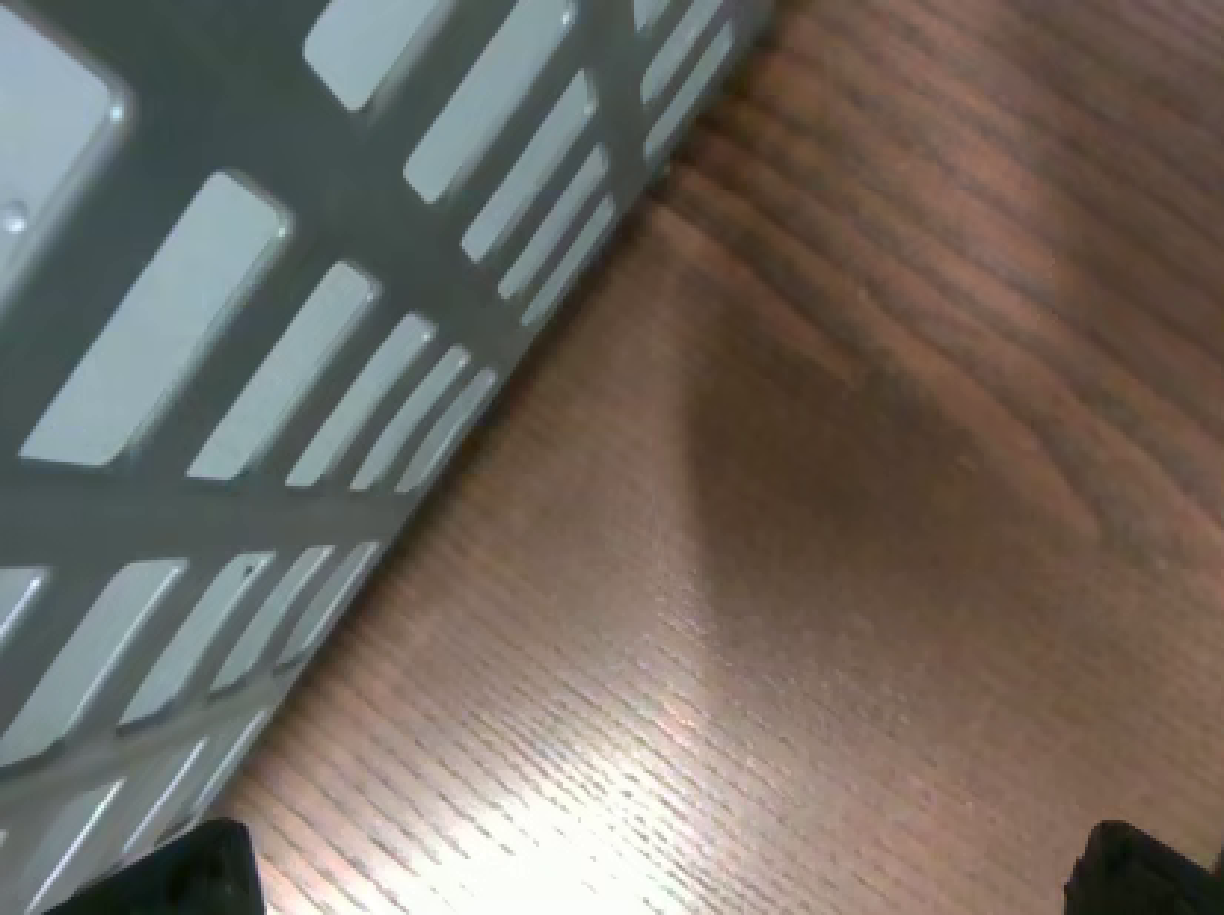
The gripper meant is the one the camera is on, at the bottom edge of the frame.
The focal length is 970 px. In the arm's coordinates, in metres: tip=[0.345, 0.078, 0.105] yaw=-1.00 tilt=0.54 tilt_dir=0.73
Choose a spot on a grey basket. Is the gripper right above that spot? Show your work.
Grey basket: pixel (10, 398)
Going straight down, the gripper lands at: (703, 732)
Gap right in the picture ≈ -0.054 m
Gap up in the picture ≈ 0.043 m
Picture right, in the arm's axes = (cos(yaw), sin(yaw)) = (cos(-1.00), sin(-1.00)) = (0.540, -0.841)
Picture up, in the arm's axes = (-sin(yaw), cos(yaw)) = (0.841, 0.540)
Move = gap right × picture right + gap up × picture up = -0.054 × (0.540, -0.841) + 0.043 × (0.841, 0.540) = (0.007, 0.069) m
Goal = tip + move = (0.345, 0.078) + (0.007, 0.069) = (0.352, 0.147) m
Length of the move = √(0.007² + 0.069²) = 0.069 m
Lined up (within 0.02 m)? 0.069 ≥ 0.02, so no
